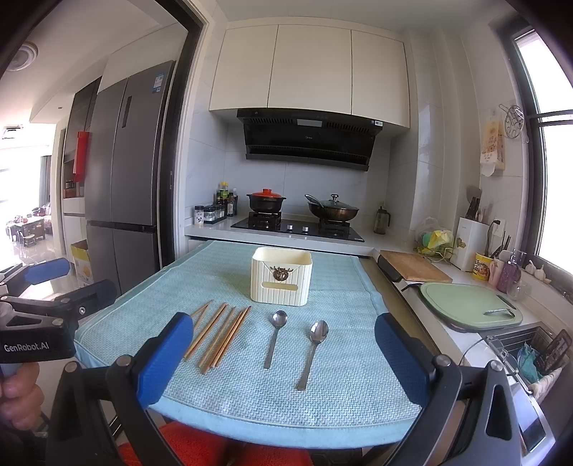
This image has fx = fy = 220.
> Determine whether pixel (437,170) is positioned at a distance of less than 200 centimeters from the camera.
yep
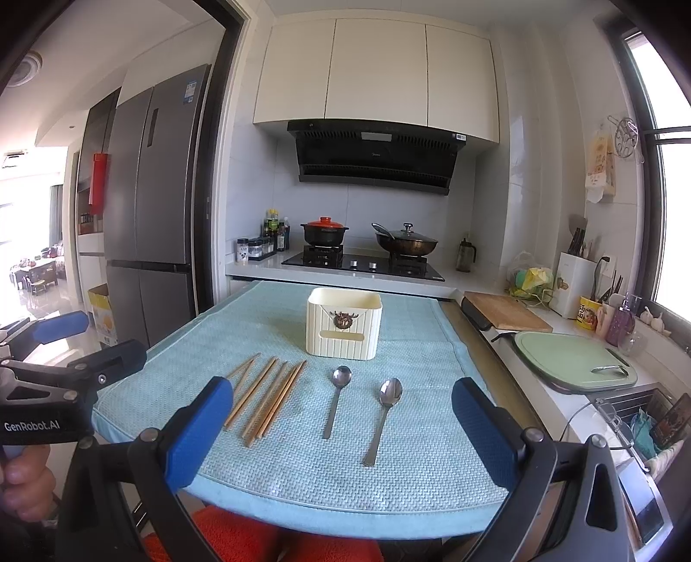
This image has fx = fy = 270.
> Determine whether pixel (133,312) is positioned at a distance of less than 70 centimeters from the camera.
nope
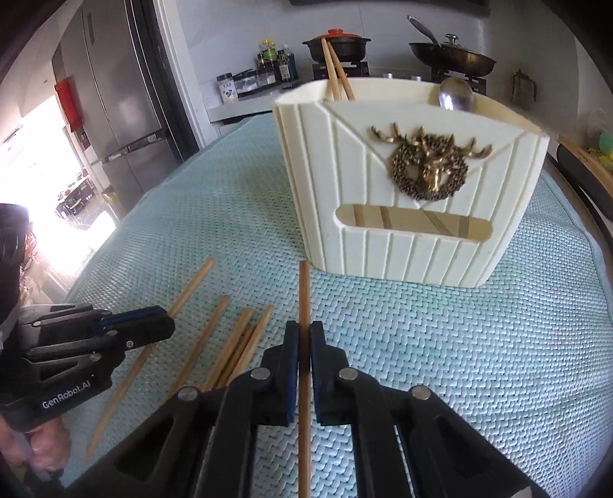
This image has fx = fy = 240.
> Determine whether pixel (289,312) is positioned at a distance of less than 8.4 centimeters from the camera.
nope
